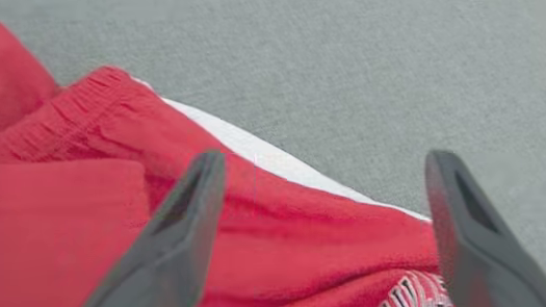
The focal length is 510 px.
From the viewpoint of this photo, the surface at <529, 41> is 454 mm away.
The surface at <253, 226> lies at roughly 226 mm from the camera.
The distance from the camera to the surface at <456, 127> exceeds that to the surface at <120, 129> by 137 mm.
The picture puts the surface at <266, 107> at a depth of 305 mm.
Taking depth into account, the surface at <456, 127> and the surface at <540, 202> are 79 mm apart.
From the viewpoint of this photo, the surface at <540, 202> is 349 mm away.
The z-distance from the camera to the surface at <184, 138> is 224 mm.
